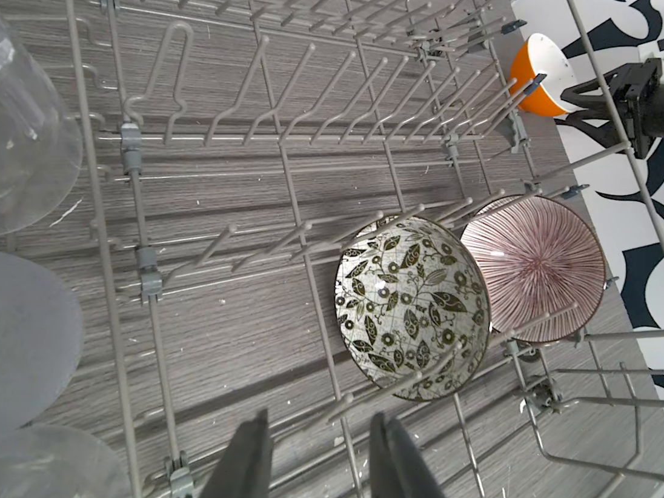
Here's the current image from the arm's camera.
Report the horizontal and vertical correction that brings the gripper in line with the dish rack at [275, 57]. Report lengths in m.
0.035 to the left, 0.039 up
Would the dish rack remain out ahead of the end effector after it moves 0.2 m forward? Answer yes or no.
Yes
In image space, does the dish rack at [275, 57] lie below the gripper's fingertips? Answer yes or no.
No
